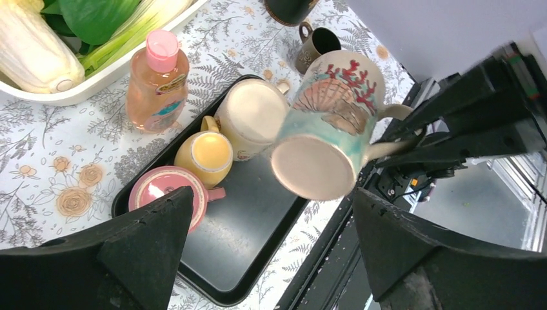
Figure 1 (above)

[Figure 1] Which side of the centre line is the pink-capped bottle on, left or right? left
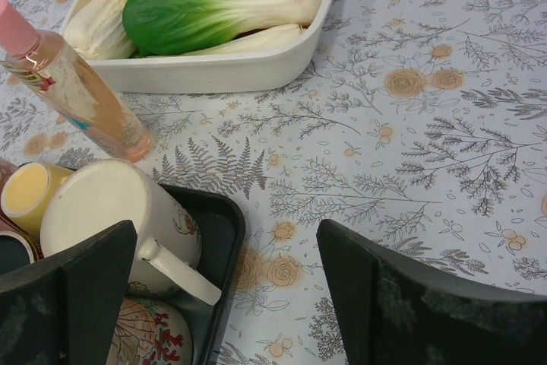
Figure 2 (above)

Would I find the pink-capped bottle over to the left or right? left
